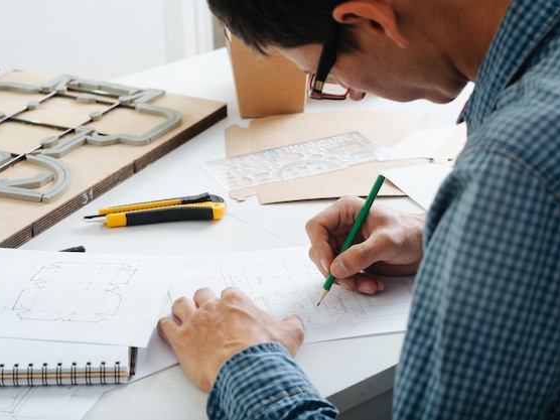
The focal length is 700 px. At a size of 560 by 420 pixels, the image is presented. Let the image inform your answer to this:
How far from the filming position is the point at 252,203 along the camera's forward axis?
1.18 m

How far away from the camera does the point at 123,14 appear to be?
2774mm

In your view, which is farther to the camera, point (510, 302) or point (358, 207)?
point (358, 207)

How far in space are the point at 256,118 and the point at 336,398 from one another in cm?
85

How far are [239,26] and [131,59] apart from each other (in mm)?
2254

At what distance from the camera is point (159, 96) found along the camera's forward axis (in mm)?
1537

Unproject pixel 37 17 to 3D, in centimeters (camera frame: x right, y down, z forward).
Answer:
(-85, -67, 245)

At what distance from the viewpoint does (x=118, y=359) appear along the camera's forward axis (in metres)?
0.78

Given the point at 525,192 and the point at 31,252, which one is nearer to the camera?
the point at 525,192

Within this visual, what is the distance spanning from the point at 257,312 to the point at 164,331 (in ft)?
0.37

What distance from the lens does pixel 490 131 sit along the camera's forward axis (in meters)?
0.54

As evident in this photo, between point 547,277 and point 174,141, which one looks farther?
point 174,141

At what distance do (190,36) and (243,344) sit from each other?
2461mm

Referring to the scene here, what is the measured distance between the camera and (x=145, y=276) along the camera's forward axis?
94 cm

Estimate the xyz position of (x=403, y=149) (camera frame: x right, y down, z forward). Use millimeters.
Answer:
(239, -117, 1350)

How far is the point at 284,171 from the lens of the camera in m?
1.27

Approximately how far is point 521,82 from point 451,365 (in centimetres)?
25

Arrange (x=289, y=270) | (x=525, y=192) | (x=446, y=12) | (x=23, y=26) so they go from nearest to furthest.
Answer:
(x=525, y=192), (x=446, y=12), (x=289, y=270), (x=23, y=26)

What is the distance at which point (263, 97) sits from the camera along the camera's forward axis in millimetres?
1497

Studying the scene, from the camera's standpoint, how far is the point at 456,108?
5.22ft

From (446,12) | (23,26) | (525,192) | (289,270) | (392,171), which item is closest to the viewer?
(525,192)

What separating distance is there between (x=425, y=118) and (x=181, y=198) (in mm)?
627

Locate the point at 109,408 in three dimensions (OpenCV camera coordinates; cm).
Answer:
(-18, 21, 74)
